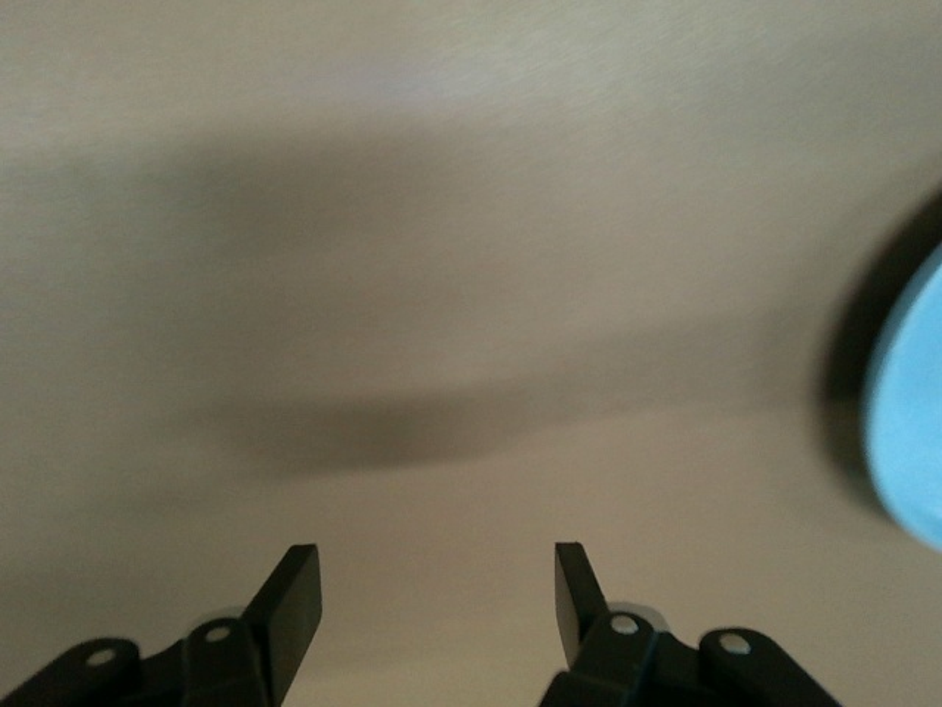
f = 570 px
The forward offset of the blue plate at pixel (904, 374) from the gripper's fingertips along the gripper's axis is 8 centimetres.
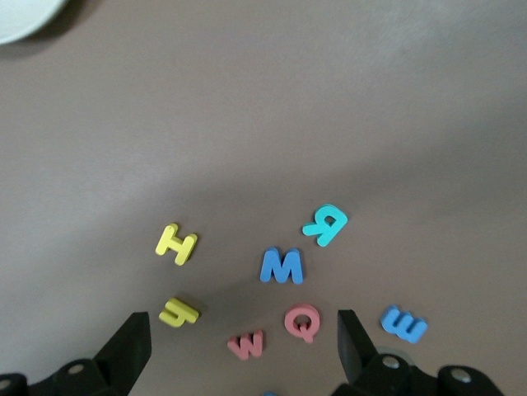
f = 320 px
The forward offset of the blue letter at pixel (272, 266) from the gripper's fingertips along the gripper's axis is 12 centimetres.
